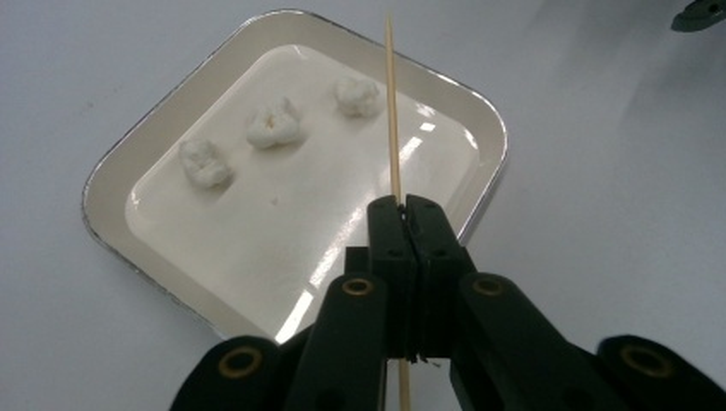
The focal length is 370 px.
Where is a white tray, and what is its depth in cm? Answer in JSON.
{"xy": [238, 245], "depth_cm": 16.5}
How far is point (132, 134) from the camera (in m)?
0.17
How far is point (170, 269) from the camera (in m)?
0.16
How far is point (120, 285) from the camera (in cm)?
16.1
